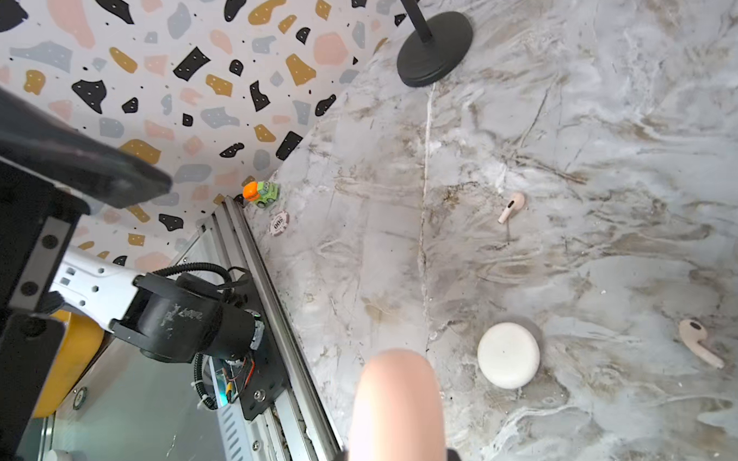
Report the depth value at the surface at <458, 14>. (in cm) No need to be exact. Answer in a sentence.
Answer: Seen from the camera, the surface at <458, 14> lies at a depth of 53 centimeters.
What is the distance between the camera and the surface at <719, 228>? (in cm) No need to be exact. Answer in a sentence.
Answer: The range from the camera to the surface at <719, 228> is 25 centimeters.
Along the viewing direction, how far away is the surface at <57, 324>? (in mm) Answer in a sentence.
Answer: The surface at <57, 324> has a depth from the camera of 163 millimeters.
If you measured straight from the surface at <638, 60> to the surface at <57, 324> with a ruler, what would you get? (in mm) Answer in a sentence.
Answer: The direct distance between the surface at <638, 60> and the surface at <57, 324> works out to 478 millimeters.
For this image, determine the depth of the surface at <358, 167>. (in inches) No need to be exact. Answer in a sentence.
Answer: The distance from the camera to the surface at <358, 167> is 21 inches.
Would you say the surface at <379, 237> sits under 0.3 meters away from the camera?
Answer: no
